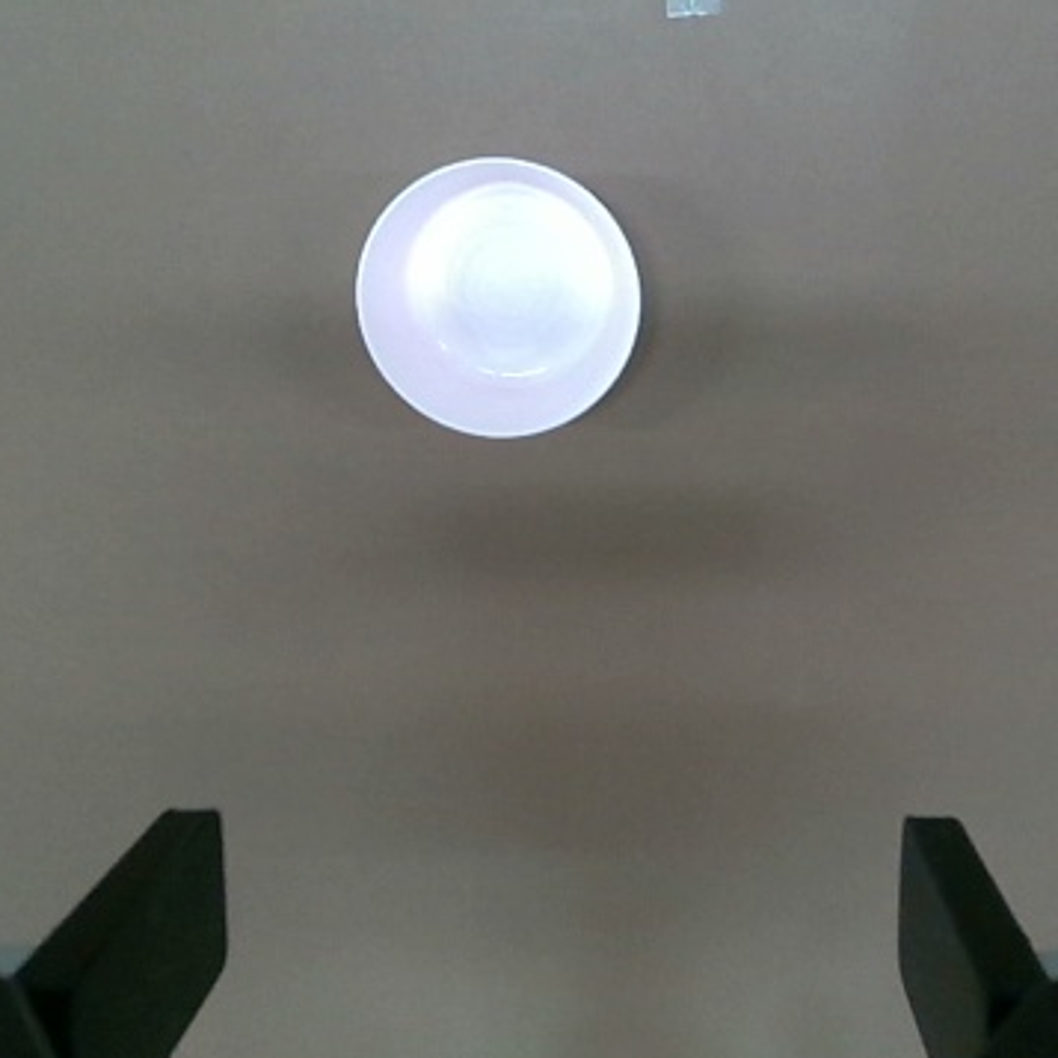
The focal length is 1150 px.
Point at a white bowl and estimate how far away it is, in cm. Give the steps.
Position in the image: (496, 285)
Edges: (357, 297), (638, 297)
Span in pixels = 638 − 357 = 281 px
Physical span ≈ 12.2 cm
Distance = focal length × physical span / span in pixels = 1150 × 12.2 / 281 = 49.9 cm
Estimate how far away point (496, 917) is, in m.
0.607
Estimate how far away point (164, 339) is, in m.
0.526
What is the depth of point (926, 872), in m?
0.134
